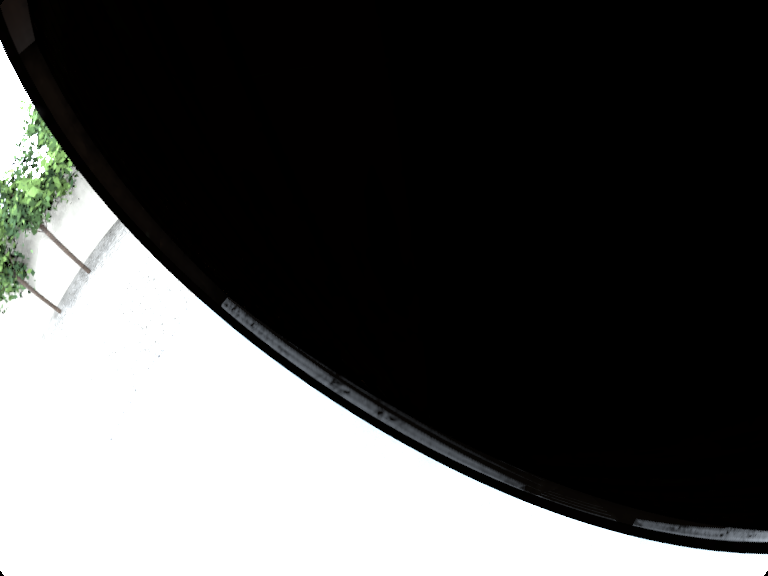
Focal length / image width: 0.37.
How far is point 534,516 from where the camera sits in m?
1.196

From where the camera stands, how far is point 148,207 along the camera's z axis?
1207 millimetres

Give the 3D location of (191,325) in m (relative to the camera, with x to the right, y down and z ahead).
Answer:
(-1.896, 0.369, 2.378)

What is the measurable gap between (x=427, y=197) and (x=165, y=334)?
3242mm

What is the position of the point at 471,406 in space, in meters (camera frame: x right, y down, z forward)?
(0.187, 0.253, 0.559)

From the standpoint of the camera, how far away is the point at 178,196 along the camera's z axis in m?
0.535

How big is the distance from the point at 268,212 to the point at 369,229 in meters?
0.158

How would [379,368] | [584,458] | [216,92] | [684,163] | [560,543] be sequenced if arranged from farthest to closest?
1. [560,543]
2. [379,368]
3. [584,458]
4. [216,92]
5. [684,163]

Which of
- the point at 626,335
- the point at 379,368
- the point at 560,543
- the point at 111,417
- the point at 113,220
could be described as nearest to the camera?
the point at 626,335

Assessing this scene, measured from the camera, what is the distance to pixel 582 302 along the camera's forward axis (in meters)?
0.155

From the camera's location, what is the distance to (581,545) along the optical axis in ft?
3.215

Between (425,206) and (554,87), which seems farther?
(425,206)

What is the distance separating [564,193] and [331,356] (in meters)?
1.172

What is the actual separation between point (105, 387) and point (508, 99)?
4147 millimetres

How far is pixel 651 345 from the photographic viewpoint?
0.137 metres

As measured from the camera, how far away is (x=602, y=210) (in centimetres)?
10.3

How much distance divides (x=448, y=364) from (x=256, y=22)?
1.429 ft

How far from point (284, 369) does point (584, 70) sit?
2220 mm

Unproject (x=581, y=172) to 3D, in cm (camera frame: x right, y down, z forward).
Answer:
(8.5, -5.0, 9.7)

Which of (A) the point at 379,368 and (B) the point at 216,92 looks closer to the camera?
(B) the point at 216,92

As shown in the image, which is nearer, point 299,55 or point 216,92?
point 299,55

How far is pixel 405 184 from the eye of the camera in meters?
0.168

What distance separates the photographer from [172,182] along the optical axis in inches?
18.60
